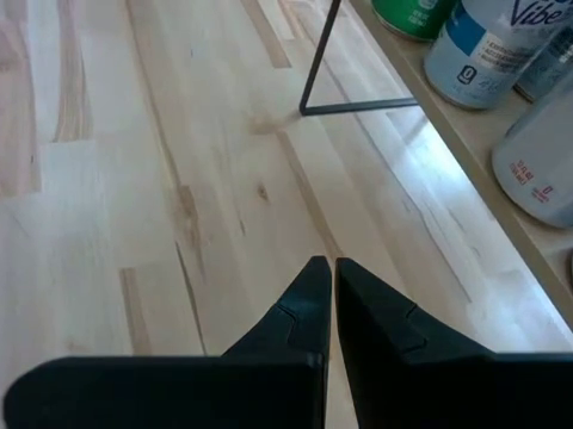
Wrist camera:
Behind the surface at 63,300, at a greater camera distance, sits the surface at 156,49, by 153 millimeters.
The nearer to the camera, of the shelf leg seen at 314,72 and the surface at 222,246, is the surface at 222,246.
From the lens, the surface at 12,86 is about 359 millimeters away.
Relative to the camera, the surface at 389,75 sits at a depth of 495 millimeters.
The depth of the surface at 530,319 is 344 millimeters.
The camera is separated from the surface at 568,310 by 185 millimeters.
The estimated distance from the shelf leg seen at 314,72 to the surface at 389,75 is 163 millimeters.
